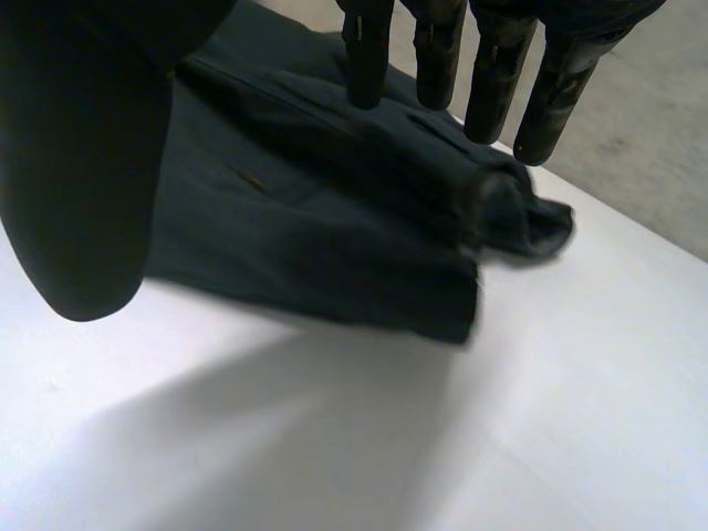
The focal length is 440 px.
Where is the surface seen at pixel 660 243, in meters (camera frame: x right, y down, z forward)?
(0.390, -0.023, 0.542)

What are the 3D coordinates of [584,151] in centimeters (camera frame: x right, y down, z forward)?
(33.3, -15.7, 61.4)

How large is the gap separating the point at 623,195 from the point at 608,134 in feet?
0.282

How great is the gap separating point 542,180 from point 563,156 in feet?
0.245

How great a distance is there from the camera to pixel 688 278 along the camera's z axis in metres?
0.487

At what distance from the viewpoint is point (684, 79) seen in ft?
1.736

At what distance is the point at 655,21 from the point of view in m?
0.534

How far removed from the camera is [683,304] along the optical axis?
0.432 m

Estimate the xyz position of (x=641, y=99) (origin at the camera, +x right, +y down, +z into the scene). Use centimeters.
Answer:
(37.7, -21.1, 56.0)

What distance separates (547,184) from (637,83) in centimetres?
16.6

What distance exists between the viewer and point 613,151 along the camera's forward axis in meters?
0.593

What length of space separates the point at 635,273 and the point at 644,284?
0.015 m

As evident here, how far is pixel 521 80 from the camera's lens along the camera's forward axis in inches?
25.39

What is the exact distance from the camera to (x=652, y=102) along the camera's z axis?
1.817 ft

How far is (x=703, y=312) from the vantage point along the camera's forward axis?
434mm

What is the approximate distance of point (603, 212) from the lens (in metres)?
0.563
